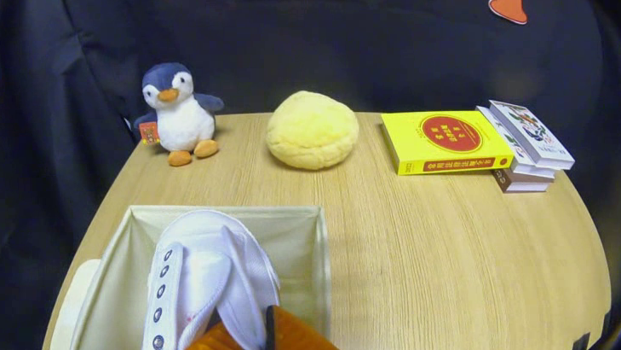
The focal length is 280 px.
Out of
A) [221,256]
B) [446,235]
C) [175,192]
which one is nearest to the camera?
[221,256]

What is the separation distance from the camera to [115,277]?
19.8 cm

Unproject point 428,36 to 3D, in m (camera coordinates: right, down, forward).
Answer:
(0.306, -0.389, 0.566)

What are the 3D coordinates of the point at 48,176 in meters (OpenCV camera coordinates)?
(-0.834, -0.017, 0.612)

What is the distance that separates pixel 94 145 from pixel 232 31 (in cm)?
62.7

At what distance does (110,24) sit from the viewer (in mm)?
552

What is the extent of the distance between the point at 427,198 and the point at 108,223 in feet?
1.904

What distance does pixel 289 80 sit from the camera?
2.308 feet

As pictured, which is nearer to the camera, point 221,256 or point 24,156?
point 221,256

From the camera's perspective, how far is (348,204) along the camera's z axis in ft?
1.477

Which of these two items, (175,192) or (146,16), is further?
(146,16)

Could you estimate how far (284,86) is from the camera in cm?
71.7

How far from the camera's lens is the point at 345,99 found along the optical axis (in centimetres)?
72.7

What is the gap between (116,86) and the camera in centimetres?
70.1

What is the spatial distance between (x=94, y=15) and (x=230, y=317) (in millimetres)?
943

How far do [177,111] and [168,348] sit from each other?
1.625 feet

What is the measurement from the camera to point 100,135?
73.6 cm

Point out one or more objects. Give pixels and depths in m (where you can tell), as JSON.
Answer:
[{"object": "yellow book", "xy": [444, 142], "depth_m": 0.504}, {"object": "books", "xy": [529, 147]}]
